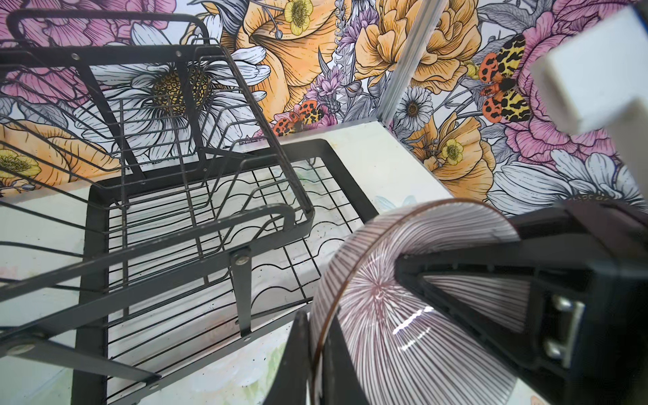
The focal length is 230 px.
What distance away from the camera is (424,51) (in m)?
0.602

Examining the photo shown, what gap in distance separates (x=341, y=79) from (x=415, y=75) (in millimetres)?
227

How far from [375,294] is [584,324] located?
80 mm

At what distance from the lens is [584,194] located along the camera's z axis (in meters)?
0.422

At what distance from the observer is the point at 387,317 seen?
12.9 cm

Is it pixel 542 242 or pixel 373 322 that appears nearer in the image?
pixel 542 242

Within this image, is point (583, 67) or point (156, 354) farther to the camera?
point (156, 354)

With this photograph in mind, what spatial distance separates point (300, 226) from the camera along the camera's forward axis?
0.486 ft

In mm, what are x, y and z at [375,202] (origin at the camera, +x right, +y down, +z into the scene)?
(133, 15, 510)

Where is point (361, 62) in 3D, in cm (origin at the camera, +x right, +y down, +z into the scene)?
(11.5, -31.5, 57.7)

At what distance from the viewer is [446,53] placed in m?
0.559

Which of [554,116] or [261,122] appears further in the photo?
[261,122]

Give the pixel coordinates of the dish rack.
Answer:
[94,245]

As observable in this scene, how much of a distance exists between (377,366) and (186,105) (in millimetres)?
356

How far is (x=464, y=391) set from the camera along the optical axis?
0.114 meters

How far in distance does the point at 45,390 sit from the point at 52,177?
0.333m

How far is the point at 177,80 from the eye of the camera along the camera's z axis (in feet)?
1.319

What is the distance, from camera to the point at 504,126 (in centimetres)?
49.8

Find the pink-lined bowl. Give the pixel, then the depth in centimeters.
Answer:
(385,333), 12.6 centimeters
